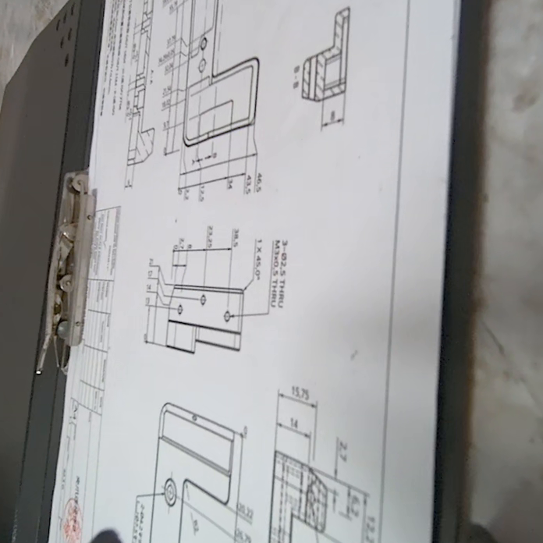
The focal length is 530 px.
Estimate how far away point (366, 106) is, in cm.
12.5
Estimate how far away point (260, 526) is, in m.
0.14
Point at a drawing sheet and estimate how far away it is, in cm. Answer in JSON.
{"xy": [253, 402], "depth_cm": 14.7}
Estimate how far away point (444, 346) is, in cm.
10.4
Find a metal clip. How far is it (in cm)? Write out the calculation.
Position in the image: (76, 207)
Edge pixels: (57, 366), (82, 171)
Size in pixels = √((82 − 57)² + (366 − 171)²) = 197 px
True size ≈ 9.9 cm
Depth = focal length × true size / size in pixels = 530 × 9.9 / 197 = 26.6 cm
